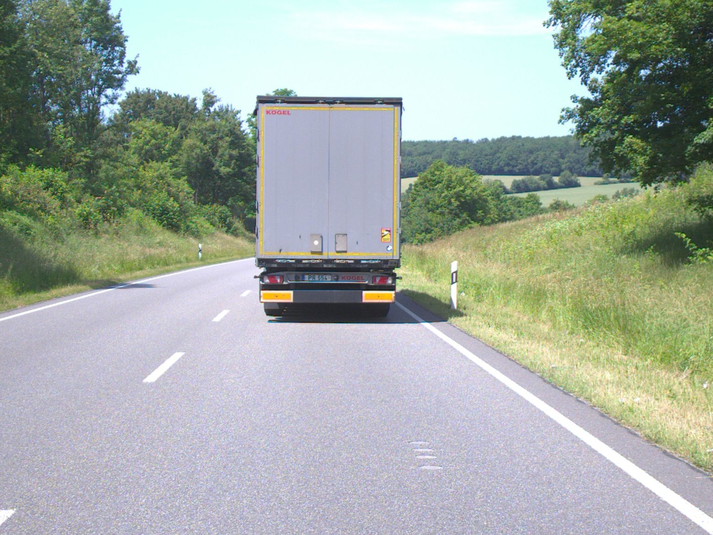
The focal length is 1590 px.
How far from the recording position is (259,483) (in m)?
9.98

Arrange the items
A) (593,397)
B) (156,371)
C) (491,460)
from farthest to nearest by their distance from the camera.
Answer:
1. (156,371)
2. (593,397)
3. (491,460)

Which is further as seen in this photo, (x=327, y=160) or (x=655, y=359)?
(x=327, y=160)

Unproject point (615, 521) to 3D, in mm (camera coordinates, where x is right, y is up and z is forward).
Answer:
(1407, -1374, 8702)

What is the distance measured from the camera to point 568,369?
58.9 feet

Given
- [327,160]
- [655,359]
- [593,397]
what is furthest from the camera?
[327,160]

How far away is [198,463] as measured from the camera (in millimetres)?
10686

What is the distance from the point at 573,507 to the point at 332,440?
10.5 feet

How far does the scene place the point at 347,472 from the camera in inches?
410

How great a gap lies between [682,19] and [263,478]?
24.4 metres

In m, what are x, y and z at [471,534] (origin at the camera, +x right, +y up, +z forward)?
(0.60, -1.37, 8.28)

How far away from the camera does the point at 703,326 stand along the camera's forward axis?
21.5m

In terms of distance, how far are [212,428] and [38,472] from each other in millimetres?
2673

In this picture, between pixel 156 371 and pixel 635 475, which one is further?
pixel 156 371

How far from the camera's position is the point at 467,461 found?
11009 millimetres

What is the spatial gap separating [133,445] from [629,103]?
2891 centimetres

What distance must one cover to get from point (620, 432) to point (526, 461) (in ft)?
6.58

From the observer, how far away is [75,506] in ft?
29.6

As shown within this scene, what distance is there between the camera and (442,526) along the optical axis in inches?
334

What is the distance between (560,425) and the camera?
13.1m

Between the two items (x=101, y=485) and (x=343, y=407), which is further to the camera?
(x=343, y=407)

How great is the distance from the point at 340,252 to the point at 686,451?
16.0 metres

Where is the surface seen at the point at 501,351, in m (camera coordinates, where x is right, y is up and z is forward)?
(1.95, -1.12, 21.49)
